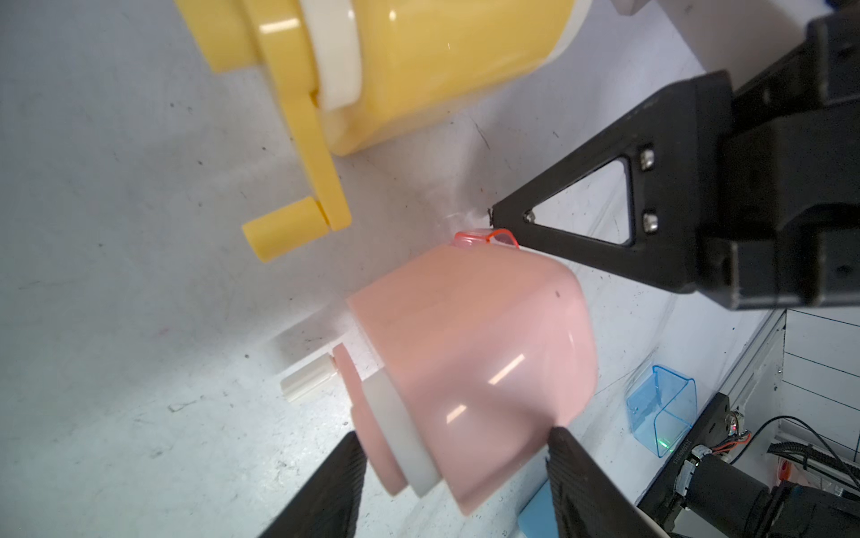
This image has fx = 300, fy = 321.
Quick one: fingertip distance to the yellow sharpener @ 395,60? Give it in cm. About 10 cm
